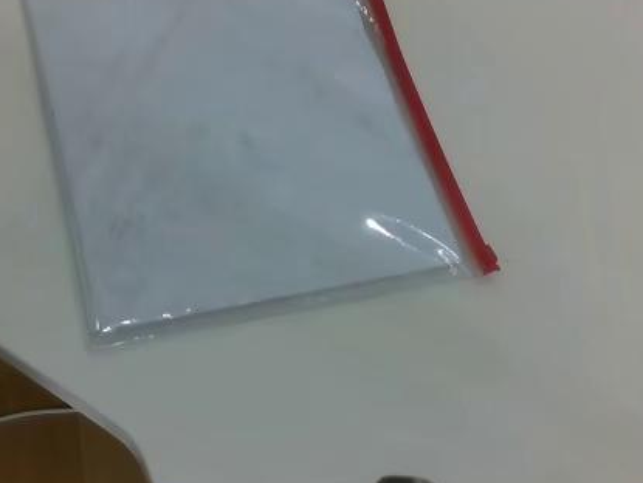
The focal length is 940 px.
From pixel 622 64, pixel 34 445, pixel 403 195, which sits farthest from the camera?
pixel 34 445

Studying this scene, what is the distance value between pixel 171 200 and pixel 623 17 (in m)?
0.345

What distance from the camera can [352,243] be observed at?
0.549 metres

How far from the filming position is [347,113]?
0.600m

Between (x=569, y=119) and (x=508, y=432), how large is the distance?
22.2 cm

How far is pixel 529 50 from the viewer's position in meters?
0.648

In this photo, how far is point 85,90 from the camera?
58.3 cm

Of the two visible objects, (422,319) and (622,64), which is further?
(622,64)

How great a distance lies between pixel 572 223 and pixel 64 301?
30.1 centimetres

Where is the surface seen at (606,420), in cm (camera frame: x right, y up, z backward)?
(15.0, -9.5, -51.2)

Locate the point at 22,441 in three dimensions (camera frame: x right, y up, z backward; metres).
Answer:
(-0.401, -0.270, -1.235)

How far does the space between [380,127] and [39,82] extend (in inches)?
8.43

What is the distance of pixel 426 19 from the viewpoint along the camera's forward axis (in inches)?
25.64

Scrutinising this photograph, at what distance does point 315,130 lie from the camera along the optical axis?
1.932ft

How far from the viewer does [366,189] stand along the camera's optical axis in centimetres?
57.1

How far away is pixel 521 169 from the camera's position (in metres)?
0.594

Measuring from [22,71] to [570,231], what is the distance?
34.9cm

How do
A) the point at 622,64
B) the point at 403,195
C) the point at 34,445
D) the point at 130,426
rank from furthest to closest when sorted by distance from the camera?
the point at 34,445, the point at 622,64, the point at 403,195, the point at 130,426

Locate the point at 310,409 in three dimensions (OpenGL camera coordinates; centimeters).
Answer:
(-0.6, -8.8, -49.1)

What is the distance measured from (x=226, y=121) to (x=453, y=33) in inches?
6.76

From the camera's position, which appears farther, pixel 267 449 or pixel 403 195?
pixel 403 195

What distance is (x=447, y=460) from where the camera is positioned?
1.598 feet
